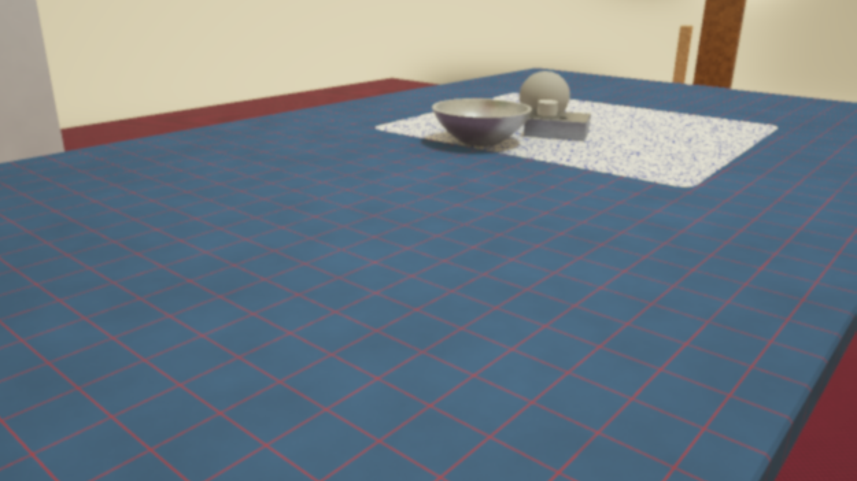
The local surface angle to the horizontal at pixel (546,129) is 90°.
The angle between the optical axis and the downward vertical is 68°.
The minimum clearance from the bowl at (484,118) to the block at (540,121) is 10 millimetres.
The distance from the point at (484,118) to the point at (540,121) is 109 millimetres.
